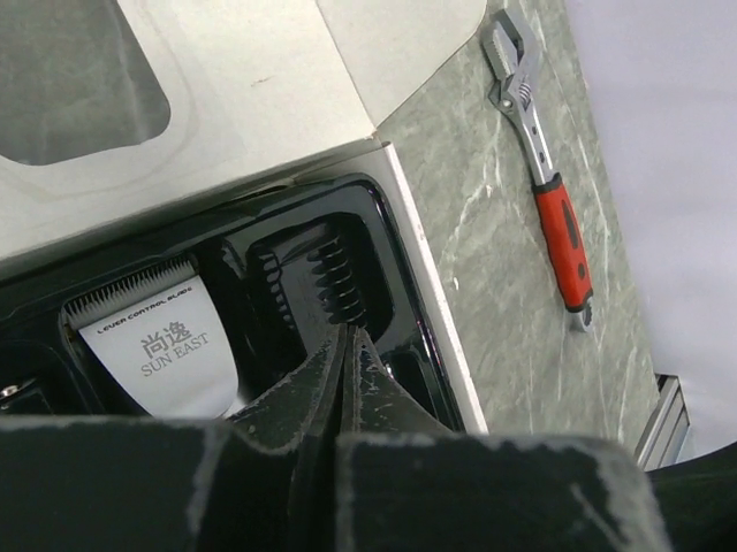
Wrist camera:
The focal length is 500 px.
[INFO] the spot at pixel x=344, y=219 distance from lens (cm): 18.2
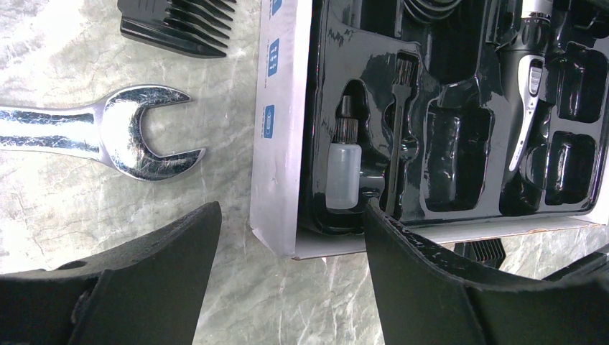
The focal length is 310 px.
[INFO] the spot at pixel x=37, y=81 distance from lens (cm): 13.6
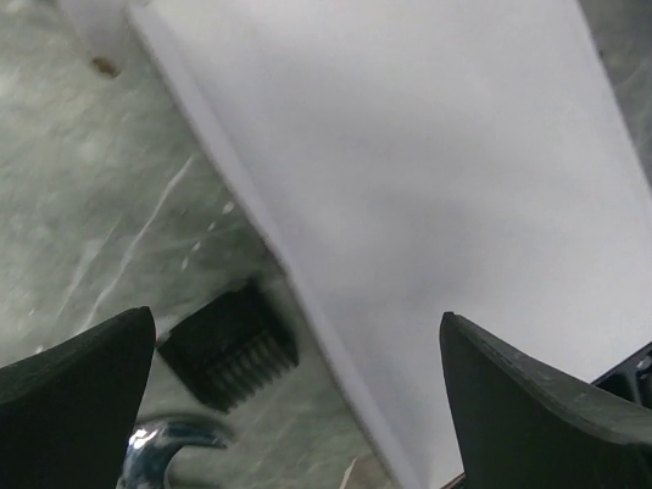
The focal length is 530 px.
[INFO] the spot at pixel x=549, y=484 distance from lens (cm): 7.9
